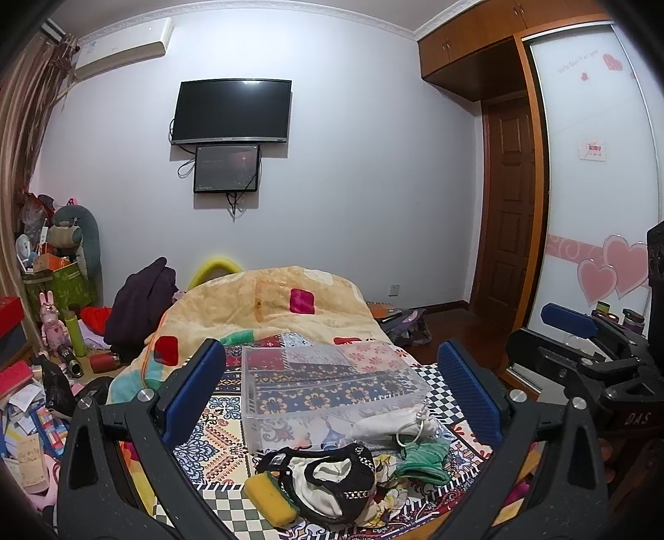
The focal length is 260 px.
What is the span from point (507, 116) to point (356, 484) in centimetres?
250.4

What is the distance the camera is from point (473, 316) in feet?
6.934

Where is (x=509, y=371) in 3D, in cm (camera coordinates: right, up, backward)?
(100.4, -58.3, -110.3)

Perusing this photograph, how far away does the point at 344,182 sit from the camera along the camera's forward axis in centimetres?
164.4

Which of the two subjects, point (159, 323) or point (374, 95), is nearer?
point (159, 323)

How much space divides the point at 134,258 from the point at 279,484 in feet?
5.556

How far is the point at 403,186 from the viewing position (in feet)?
5.871

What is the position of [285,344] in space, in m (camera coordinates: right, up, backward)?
(-0.110, -0.179, -0.571)

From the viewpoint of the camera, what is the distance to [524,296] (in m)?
1.041

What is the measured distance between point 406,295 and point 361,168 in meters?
1.077

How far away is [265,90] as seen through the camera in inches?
49.31

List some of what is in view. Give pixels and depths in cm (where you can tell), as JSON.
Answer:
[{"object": "bed", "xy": [299, 299], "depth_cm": 83.6}, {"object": "clear plastic box", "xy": [332, 386]}]

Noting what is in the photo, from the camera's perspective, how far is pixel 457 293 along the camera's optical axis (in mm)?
2255

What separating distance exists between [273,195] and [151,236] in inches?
33.57

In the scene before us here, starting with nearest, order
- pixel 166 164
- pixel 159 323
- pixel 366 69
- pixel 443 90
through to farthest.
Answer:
pixel 159 323 < pixel 166 164 < pixel 366 69 < pixel 443 90

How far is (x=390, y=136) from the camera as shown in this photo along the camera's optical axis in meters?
1.660

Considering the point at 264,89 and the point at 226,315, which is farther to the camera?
the point at 264,89

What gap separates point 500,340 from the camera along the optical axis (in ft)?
5.405
